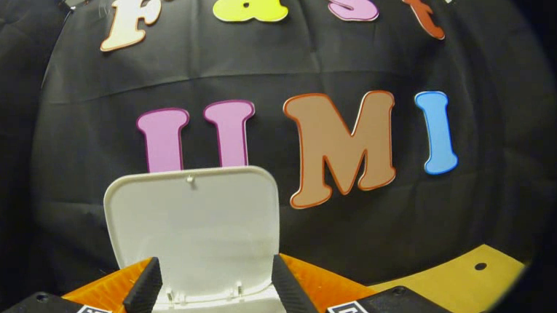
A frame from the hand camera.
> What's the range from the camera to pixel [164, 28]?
0.532 m
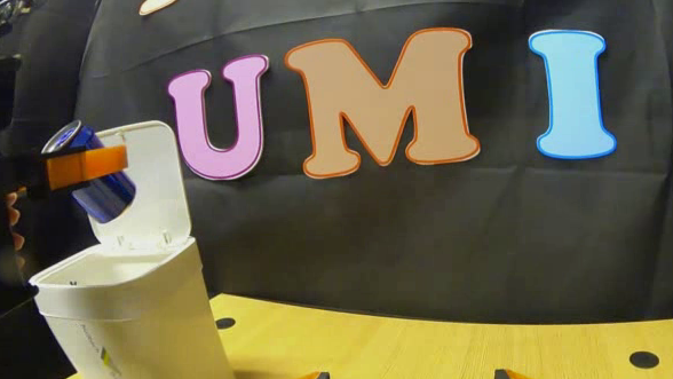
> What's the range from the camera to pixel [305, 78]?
0.792 m
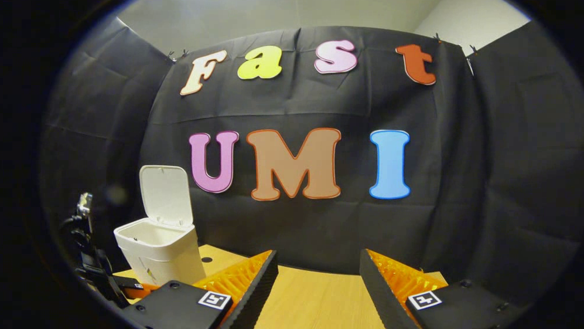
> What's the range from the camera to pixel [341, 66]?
0.756 m
